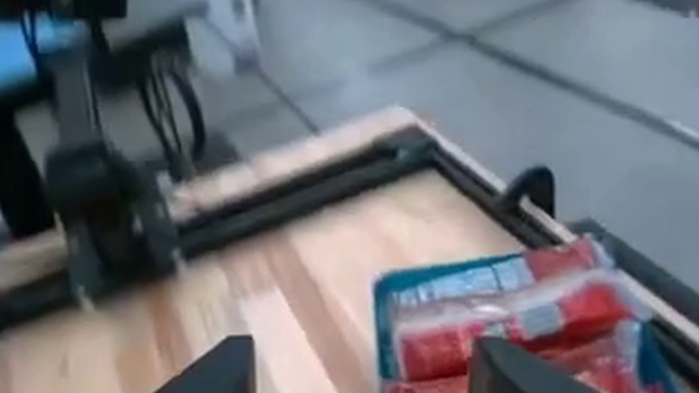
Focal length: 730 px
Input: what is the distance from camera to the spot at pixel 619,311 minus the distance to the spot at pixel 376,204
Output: about -31.2 cm
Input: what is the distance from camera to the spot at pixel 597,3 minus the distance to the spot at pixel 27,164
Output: about 207.5 cm
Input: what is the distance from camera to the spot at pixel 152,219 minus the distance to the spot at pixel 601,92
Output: about -172.5 cm
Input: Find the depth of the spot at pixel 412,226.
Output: about 75.7 cm
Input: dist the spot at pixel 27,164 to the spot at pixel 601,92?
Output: about 197.1 cm
